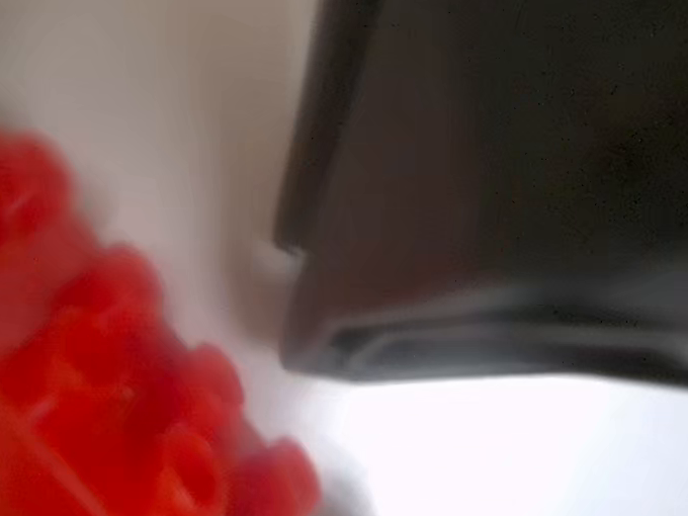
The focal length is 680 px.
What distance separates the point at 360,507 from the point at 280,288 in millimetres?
34

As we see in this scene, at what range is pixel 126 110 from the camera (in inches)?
3.99

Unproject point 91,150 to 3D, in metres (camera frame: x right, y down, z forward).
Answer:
(-0.039, -0.016, 0.099)

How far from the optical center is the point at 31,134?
9.6 centimetres

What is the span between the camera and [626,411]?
0.129 metres

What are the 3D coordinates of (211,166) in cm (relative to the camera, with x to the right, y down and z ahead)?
(-2.1, -1.4, 10.6)

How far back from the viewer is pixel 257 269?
0.354 feet

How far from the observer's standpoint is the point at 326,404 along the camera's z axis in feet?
0.362

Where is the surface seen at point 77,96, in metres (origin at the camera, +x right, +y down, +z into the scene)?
(-0.041, -0.023, 0.099)

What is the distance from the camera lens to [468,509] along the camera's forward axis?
11.7cm

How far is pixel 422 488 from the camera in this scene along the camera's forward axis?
0.377ft

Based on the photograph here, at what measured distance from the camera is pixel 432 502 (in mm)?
115

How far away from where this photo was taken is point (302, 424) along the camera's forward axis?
4.29 inches

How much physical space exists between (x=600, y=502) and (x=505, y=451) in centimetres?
1.9
